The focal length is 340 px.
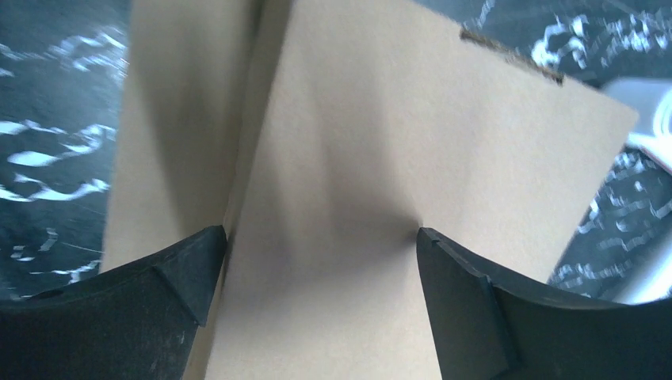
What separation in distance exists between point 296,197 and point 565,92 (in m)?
0.126

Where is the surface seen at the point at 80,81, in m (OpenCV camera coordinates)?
(-0.111, -0.048, 0.147)

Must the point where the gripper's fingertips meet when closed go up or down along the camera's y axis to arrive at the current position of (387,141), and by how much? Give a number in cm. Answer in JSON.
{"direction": "up", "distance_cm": 3.8}

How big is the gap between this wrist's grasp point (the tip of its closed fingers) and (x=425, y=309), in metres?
0.071

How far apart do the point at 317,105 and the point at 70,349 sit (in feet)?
0.301

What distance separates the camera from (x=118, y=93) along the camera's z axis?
0.153 m

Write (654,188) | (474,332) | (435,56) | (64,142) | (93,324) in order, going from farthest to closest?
(654,188), (64,142), (435,56), (474,332), (93,324)

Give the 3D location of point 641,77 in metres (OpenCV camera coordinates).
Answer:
(0.221, -0.084, 0.246)

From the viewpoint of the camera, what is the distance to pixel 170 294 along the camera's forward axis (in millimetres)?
99

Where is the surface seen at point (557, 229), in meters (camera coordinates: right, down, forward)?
(0.117, 0.019, 0.181)

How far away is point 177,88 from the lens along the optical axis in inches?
6.25

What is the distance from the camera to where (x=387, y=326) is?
0.169 metres

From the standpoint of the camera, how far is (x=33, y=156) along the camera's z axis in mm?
152

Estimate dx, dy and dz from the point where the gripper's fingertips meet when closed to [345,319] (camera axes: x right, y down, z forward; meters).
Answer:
(0.012, 0.041, 0.009)

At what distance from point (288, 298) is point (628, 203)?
1.052ft

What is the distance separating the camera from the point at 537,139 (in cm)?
15.4

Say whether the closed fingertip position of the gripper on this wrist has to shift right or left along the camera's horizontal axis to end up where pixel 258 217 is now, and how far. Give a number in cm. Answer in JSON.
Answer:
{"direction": "left", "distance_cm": 2.1}

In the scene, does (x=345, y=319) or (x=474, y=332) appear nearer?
(x=474, y=332)

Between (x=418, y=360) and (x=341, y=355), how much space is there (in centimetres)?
4.9

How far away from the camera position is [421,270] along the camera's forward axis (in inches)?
5.63

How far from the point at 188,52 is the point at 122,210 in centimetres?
8.5

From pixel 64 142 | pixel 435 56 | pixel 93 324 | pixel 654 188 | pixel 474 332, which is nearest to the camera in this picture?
pixel 93 324

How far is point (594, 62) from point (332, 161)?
215 millimetres

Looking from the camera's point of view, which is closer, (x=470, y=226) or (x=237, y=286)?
(x=237, y=286)

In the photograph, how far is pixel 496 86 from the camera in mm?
137

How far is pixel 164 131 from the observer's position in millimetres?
164
